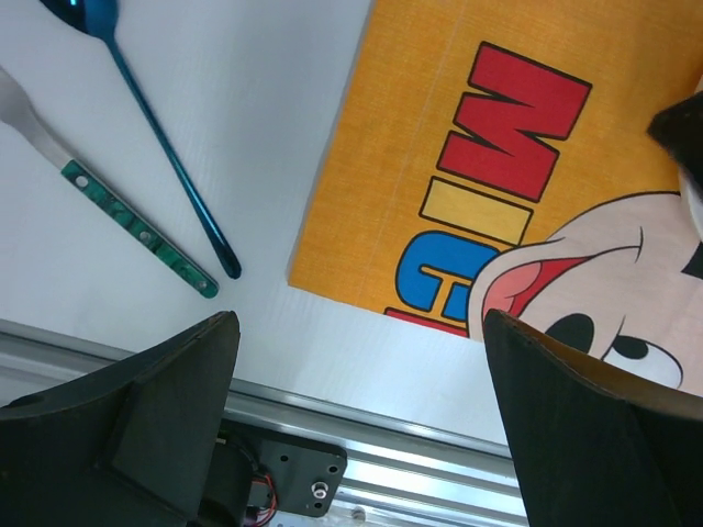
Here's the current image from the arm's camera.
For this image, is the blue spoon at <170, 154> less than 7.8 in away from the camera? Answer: no
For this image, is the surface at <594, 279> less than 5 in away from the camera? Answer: no
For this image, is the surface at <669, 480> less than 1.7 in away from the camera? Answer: no
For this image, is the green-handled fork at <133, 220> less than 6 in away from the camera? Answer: no
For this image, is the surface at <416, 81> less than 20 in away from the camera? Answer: yes
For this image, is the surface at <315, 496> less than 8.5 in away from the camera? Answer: no
